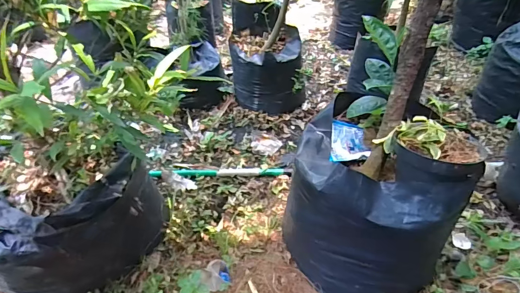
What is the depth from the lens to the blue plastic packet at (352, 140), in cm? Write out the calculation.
Edges: (339, 120), (339, 162)
Actual span across the view ≈ 9.1 cm
Apparent span = 162 − 120 = 42 px
Focal length ≈ 360 px
Distance = focal length × actual span / apparent span = 360 × 9.1 / 42 = 78.0 cm
